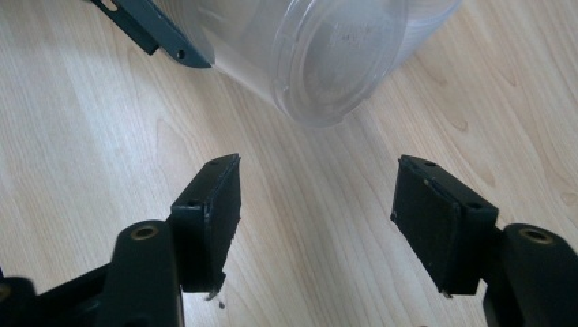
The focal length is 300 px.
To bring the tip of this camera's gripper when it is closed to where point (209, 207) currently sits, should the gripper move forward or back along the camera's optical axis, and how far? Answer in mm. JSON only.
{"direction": "back", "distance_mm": 44}

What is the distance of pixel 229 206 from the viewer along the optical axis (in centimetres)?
8.5

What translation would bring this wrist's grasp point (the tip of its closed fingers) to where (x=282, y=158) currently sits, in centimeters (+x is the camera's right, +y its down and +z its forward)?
(-1.3, -1.0, 11.1)

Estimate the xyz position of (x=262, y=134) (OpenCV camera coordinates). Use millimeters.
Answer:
(-20, -22, 224)

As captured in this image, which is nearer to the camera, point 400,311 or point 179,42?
point 179,42

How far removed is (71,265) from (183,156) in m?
0.102

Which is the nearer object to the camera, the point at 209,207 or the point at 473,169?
the point at 209,207

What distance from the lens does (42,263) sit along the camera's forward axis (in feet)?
0.638

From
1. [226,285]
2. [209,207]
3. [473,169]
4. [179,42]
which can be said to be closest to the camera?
[209,207]

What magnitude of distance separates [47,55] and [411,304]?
323mm

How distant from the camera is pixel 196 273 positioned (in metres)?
0.070

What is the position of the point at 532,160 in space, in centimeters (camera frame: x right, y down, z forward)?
(20.7, -0.2, 24.9)

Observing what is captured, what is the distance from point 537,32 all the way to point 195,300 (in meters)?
0.367

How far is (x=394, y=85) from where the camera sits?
0.797 ft

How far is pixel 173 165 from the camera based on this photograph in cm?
21.3

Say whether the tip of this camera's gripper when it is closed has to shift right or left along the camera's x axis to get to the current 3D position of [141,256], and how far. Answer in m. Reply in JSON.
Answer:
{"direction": "left", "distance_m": 0.038}

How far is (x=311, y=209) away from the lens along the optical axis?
0.724 feet

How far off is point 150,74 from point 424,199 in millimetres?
211

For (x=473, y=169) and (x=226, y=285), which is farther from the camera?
(x=473, y=169)

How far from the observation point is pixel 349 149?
0.757 ft

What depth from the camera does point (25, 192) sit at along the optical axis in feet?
0.653

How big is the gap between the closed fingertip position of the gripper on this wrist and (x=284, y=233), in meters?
0.113

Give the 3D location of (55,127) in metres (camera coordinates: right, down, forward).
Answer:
(-0.164, -0.025, 0.207)

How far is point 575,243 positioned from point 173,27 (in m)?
0.332

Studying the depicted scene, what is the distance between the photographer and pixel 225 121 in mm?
222

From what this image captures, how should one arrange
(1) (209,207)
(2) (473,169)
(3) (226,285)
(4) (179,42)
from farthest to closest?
(2) (473,169), (3) (226,285), (4) (179,42), (1) (209,207)

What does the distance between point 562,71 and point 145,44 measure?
1.116ft
